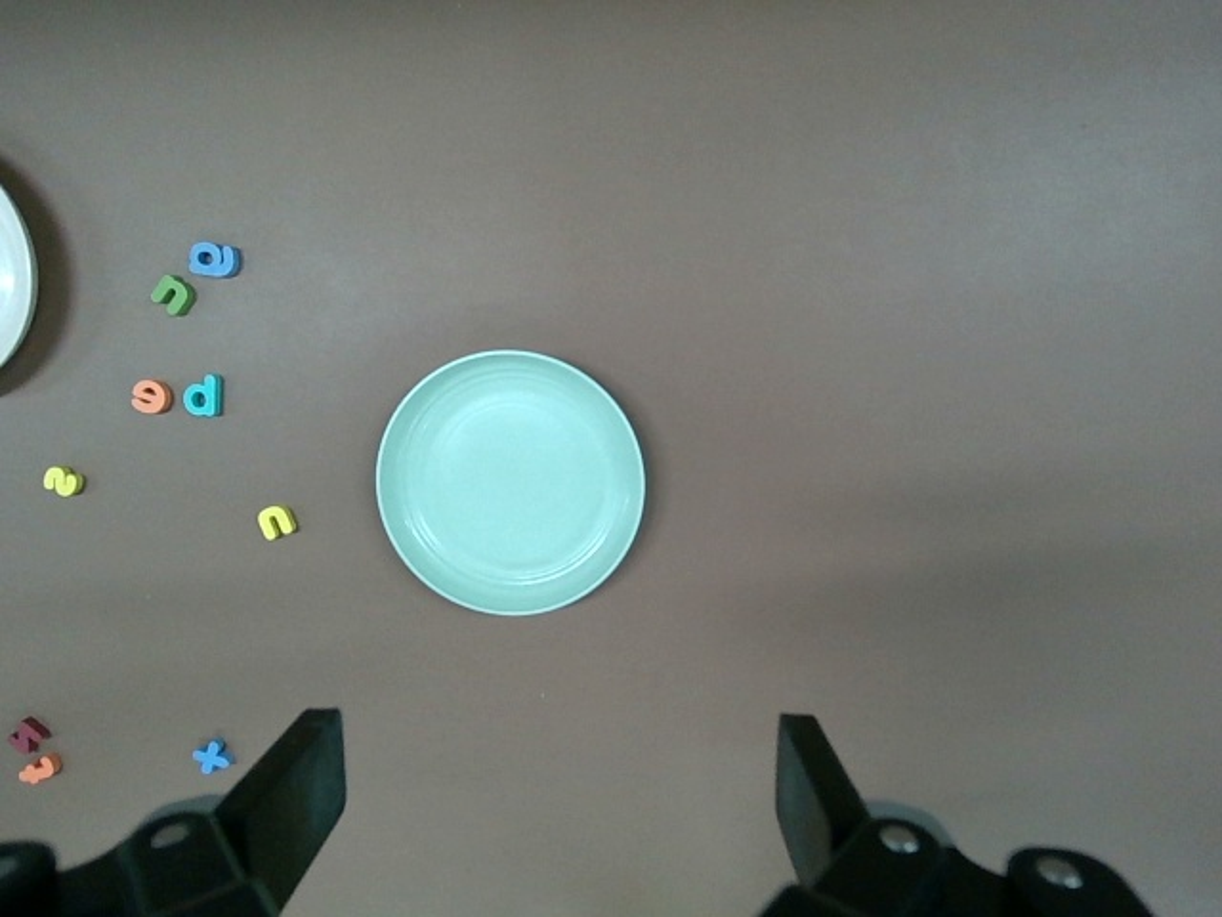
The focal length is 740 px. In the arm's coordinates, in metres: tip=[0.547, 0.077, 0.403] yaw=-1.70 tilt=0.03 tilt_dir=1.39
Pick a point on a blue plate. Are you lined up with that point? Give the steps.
Blue plate: at (510, 469)
Spot straight below the gripper: (614, 481)
Offset right in the image ≈ -0.079 m
Offset up in the image ≈ 0.009 m
Image right, in the arm's axes = (cos(yaw), sin(yaw)) = (cos(-1.70), sin(-1.70)) = (-0.129, -0.992)
Image up, in the arm's axes = (-sin(yaw), cos(yaw)) = (0.992, -0.129)
Move = offset right × image right + offset up × image up = -0.079 × (-0.129, -0.992) + 0.009 × (0.992, -0.129) = (0.019, 0.077) m
Goal = tip + move = (0.547, 0.077) + (0.019, 0.077) = (0.566, 0.154) m
Distance to move = √(0.019² + 0.077²) = 0.079 m
Lined up (within 0.02 m)? 0.079 ≥ 0.02, so no
